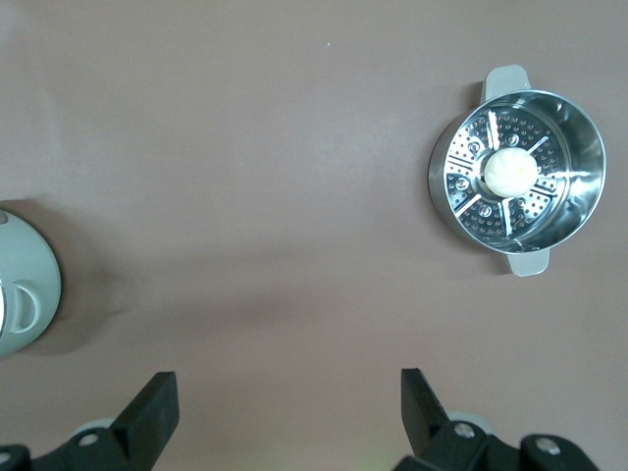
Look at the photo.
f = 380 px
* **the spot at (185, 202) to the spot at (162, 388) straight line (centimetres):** 53
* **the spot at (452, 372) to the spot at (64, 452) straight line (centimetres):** 67
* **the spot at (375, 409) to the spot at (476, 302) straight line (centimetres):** 26
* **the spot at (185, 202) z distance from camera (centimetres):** 62
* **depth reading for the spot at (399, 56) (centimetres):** 60
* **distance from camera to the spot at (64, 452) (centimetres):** 10
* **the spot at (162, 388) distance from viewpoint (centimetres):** 13
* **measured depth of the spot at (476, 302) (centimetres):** 65
